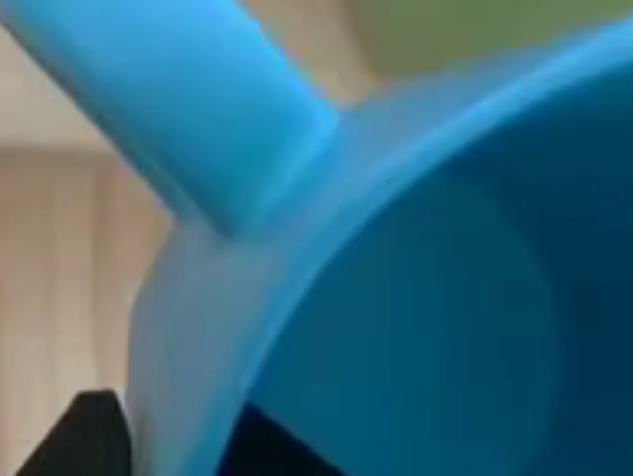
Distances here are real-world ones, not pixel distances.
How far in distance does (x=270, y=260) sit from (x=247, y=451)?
0.019m

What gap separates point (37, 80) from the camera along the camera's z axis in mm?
232

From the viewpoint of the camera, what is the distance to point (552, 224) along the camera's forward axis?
0.143m

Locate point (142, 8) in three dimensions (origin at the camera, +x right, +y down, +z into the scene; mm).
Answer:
(-14, -19, 85)

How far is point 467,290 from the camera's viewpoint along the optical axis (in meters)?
0.145

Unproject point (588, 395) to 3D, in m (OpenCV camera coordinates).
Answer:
(0.034, 0.021, 0.152)

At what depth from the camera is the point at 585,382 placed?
15.2cm

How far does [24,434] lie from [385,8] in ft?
0.634

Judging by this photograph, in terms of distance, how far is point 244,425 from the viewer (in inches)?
3.80

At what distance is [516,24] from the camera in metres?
0.227

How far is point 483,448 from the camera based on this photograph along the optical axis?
0.150 metres

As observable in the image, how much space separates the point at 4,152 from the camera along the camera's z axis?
0.750 ft

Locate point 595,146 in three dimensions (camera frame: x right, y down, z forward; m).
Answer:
(0.029, -0.010, 0.128)

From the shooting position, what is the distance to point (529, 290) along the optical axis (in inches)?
5.90
